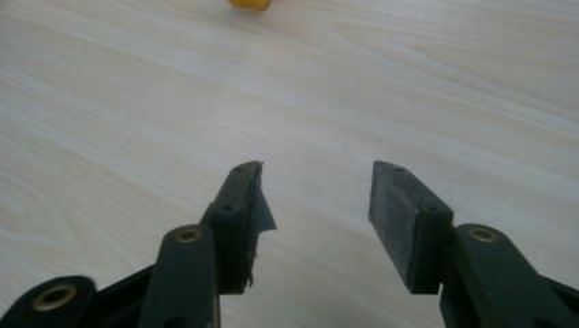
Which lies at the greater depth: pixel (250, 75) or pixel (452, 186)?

pixel (250, 75)

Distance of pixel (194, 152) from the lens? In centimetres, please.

18.0 cm

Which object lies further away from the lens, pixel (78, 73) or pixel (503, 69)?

pixel (78, 73)

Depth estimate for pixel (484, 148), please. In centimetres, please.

15.4 cm

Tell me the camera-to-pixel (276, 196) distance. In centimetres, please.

16.3 cm

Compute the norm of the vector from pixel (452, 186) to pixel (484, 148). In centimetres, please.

2.7 cm

